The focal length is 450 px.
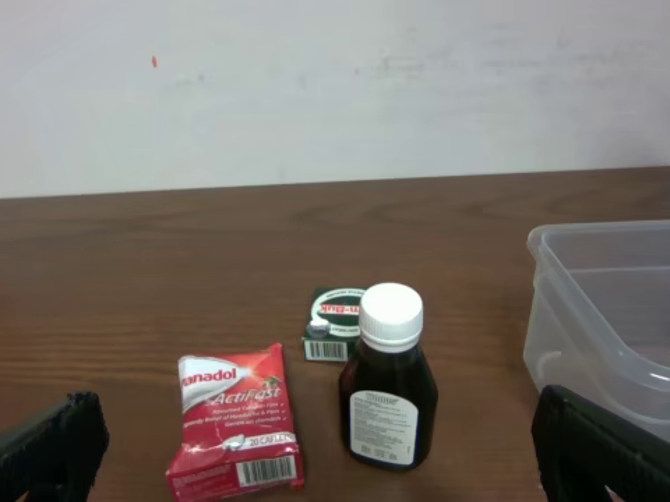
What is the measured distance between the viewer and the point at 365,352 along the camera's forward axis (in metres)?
0.224

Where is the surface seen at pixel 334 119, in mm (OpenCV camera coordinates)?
(-2, -167, 575)

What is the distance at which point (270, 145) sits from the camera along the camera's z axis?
59.0 cm

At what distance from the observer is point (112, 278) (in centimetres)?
43.8

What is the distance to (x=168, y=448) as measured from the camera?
0.899 feet

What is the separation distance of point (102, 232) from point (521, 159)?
0.536 meters

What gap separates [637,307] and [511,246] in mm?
152

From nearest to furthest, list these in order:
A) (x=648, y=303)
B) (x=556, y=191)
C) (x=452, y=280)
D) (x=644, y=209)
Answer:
(x=648, y=303), (x=452, y=280), (x=644, y=209), (x=556, y=191)

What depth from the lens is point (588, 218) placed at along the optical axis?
0.509 meters

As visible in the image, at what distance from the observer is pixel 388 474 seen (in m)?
0.259

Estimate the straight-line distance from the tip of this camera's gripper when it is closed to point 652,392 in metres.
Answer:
0.171

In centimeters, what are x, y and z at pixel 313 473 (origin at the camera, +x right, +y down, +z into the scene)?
(-1.3, 12.8, 26.0)

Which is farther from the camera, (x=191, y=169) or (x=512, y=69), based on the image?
(x=191, y=169)

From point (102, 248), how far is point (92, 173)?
0.172m

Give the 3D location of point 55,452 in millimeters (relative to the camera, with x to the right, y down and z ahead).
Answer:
(-49, 35, 75)

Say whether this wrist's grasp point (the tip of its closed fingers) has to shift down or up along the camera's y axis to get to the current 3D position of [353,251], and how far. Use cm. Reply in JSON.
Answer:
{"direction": "up", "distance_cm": 3.3}

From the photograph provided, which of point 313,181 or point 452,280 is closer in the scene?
point 452,280

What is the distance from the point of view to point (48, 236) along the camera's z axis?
517 millimetres

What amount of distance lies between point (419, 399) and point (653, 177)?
54.2cm

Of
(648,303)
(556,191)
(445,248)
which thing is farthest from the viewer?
(556,191)

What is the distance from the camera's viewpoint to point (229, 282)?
425 millimetres

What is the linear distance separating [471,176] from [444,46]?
170mm

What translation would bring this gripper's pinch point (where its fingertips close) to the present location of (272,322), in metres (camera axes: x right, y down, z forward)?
(-0.045, 0.026, 0.278)

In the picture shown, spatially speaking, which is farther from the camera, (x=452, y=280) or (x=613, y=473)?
(x=452, y=280)

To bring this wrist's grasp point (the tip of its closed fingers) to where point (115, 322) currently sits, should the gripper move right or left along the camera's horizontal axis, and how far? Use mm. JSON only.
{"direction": "left", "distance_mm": 183}

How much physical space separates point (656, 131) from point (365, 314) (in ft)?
1.899

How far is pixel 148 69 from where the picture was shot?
0.535 m
